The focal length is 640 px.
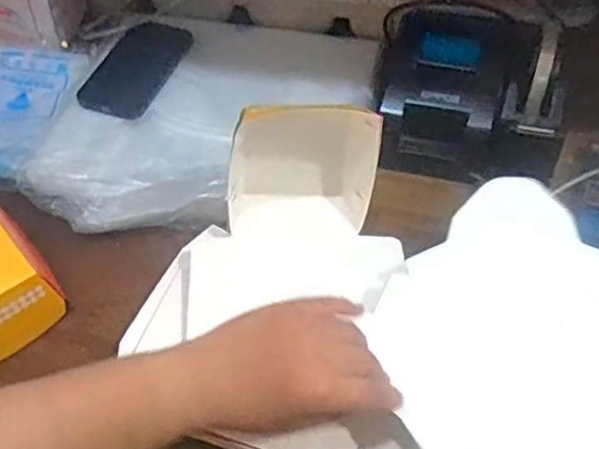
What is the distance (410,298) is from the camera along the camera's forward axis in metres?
0.484

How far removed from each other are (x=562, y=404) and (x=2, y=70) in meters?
0.612

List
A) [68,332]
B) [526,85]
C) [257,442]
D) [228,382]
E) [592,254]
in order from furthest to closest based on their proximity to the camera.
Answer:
1. [526,85]
2. [68,332]
3. [592,254]
4. [257,442]
5. [228,382]

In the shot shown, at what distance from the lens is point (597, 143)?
65.3 cm

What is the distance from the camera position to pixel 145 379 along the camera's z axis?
34.5 cm

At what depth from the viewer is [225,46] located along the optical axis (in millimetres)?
685

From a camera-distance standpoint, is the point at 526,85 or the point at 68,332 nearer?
the point at 68,332

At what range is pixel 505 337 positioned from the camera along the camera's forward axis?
19.10 inches

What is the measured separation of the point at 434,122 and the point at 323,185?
12.4cm

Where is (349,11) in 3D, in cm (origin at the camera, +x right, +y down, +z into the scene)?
(5.3, -23.0, 72.3)

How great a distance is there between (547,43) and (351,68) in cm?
18.5

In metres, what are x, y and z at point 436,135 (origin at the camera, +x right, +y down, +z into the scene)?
(0.122, -0.078, 0.593)

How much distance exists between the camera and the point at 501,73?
0.618 meters

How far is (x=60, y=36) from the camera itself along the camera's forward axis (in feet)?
2.232

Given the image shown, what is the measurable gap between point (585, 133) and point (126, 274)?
471mm

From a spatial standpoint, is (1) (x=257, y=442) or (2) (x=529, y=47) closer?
(1) (x=257, y=442)

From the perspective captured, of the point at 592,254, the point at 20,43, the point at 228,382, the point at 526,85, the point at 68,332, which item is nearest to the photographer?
the point at 228,382

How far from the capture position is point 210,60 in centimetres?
68.0

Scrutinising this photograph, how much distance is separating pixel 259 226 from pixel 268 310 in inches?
6.31

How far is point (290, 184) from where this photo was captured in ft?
1.821

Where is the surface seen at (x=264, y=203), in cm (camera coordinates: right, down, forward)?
(-3.1, -1.7, 55.2)

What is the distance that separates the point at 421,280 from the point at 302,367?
0.555 feet
